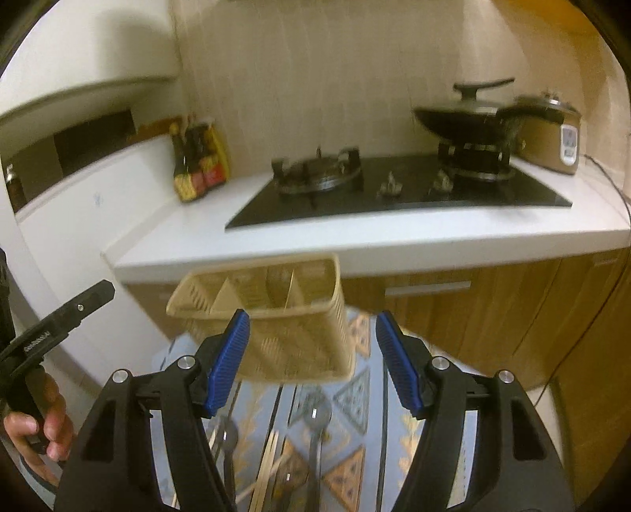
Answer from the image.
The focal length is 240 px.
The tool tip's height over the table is 18.1 cm.
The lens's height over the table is 28.4 cm.
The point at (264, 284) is 11.6 cm above the table.
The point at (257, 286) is 11.3 cm above the table.
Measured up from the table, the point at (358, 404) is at 0.0 cm.
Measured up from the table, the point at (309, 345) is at 9.0 cm.
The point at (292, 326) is 12.5 cm above the table.
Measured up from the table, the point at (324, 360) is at 5.6 cm.
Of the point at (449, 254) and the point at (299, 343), the point at (299, 343) is higher.
